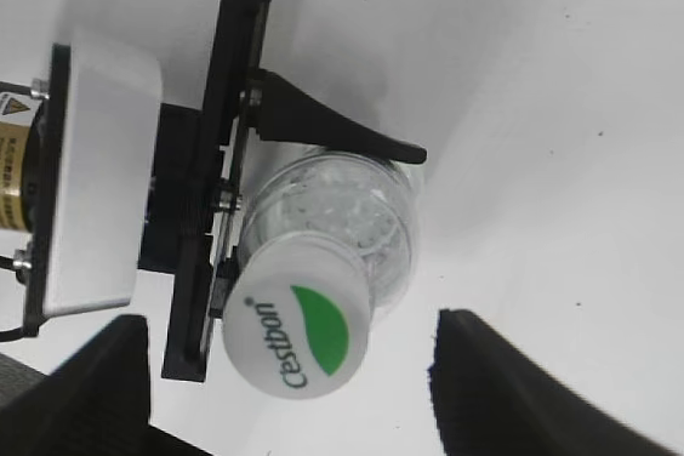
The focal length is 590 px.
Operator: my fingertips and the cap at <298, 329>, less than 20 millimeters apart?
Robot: Yep
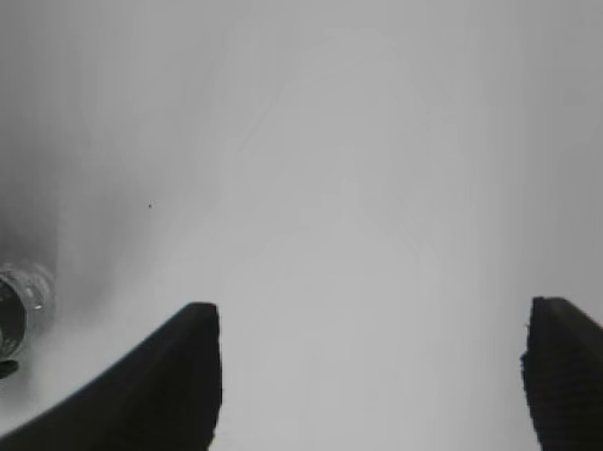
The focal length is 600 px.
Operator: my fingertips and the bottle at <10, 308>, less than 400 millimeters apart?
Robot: Yep
